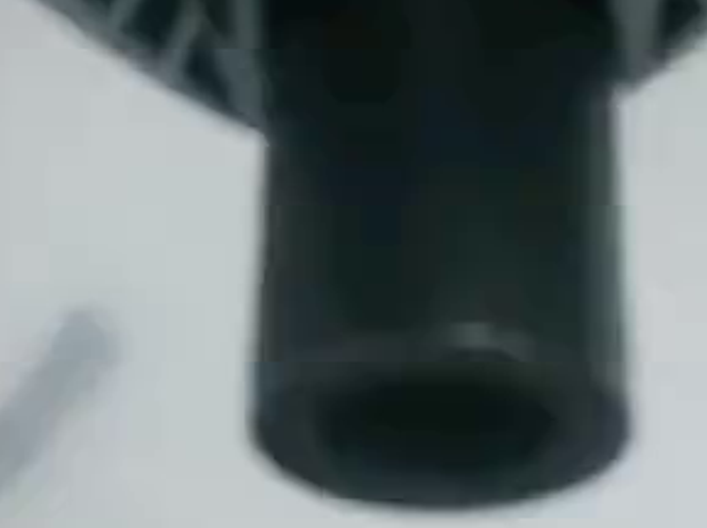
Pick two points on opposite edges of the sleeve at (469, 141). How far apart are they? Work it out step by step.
Real size ≈ 3.1 cm
Edges: (267, 141), (615, 141)
Apparent size = 615 − 267 = 348 px
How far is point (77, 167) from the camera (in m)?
0.252
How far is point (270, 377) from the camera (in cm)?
9.2
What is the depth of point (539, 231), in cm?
8.9
